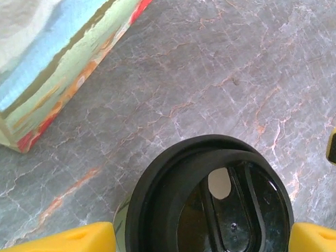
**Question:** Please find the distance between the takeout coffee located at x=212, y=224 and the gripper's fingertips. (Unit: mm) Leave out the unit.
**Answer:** 23

